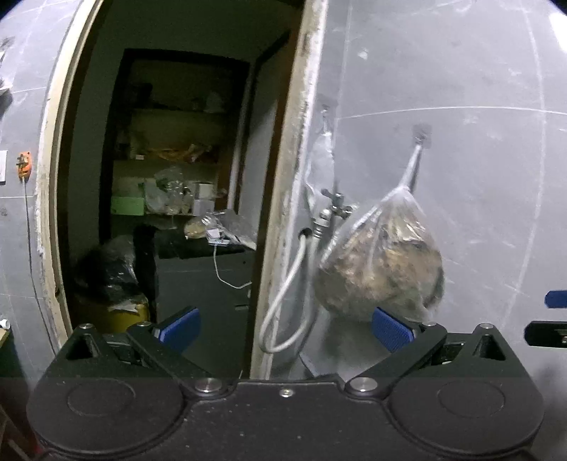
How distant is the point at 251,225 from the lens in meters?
1.415

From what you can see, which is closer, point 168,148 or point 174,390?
point 174,390

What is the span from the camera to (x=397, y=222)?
0.465 meters

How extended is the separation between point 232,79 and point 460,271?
1.907 m

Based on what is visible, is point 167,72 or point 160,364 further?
point 167,72

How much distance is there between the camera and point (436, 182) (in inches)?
18.98

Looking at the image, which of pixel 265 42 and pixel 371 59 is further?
pixel 265 42

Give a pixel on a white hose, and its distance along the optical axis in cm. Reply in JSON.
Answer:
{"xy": [275, 306], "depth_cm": 73.4}

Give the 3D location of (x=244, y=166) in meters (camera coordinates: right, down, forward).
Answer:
(-0.270, -0.493, 1.668)

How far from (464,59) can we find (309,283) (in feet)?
2.607

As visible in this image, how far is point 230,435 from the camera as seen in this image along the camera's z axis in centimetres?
4.2

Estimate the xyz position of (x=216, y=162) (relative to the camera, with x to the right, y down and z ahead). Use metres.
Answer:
(-0.506, -0.584, 1.823)

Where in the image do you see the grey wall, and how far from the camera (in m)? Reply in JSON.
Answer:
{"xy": [478, 177], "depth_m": 0.396}

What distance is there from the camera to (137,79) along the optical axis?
1.369 metres

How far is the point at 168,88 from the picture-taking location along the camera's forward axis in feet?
4.920

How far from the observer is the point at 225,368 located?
52.13 inches

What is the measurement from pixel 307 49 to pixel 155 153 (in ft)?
4.369

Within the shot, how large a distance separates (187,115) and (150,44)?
2.132 feet

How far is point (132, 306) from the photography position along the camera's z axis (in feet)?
4.653

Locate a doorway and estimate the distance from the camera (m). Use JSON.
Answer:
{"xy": [177, 212], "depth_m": 1.740}
